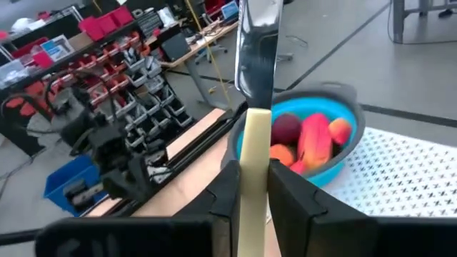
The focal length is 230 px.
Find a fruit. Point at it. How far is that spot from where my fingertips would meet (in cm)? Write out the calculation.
Where the fingertips would meet: at (252, 169), depth ~ 10.9 cm
Fruit: at (340, 128), depth ~ 33.3 cm
Ahead = object depth - fingertip depth = 33.3 - 10.9 = 22.4 cm
Right of the fingertips ~ 14.9 cm
Down from the fingertips ~ -2.2 cm
Straight-line distance = sqrt(ahead**2 + right**2 + down**2) = sqrt(22.4**2 + 14.9**2 + (-2.2)**2) = 27.0 cm
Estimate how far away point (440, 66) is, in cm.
184.0
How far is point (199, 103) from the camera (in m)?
3.099
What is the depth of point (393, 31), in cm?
239.9
